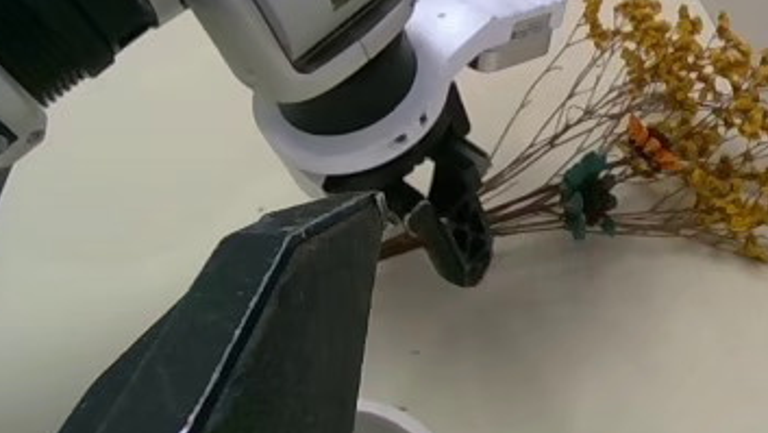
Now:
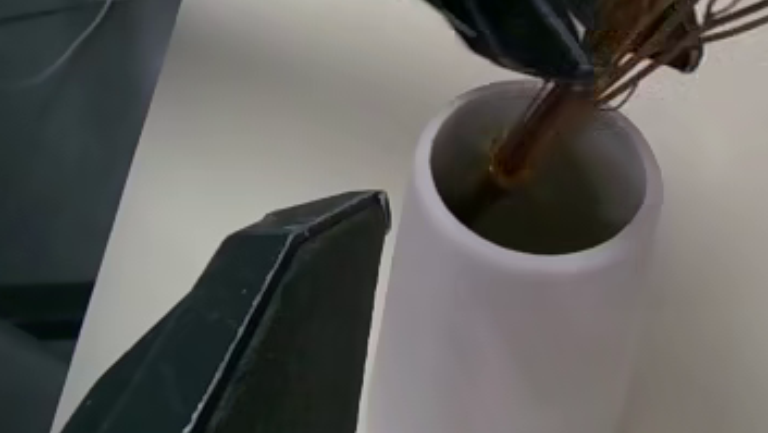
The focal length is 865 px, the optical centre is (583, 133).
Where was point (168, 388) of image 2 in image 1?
on the gripper
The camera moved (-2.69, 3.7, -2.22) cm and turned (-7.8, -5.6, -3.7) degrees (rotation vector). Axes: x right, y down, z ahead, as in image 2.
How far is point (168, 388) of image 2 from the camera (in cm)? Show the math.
In image 1: it moves with the camera, so can't triangulate
Estimated depth ≈ 6.0 cm
